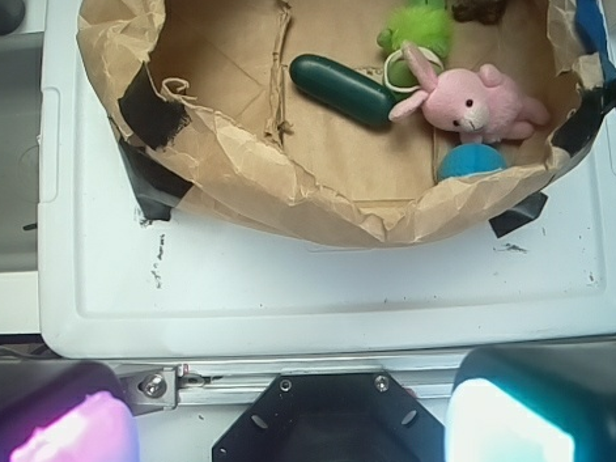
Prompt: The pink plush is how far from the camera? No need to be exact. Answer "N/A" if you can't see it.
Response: 25cm or so.

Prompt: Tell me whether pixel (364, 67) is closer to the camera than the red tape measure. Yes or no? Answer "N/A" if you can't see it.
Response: N/A

